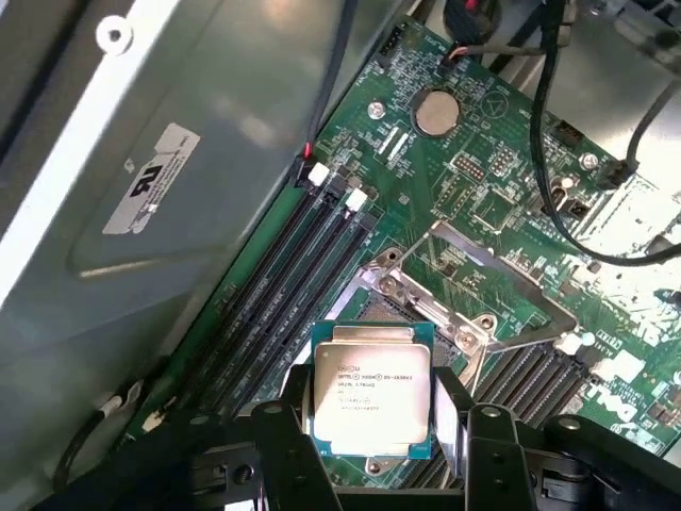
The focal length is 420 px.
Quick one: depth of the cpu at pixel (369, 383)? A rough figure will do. About 14 cm.
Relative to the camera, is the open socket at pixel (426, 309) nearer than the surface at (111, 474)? No.
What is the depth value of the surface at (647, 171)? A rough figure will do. About 20 cm.
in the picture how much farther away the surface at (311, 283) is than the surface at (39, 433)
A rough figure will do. About 7 cm.
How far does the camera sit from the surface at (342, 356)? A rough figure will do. About 14 cm.
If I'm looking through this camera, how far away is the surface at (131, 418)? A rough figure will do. About 23 cm.
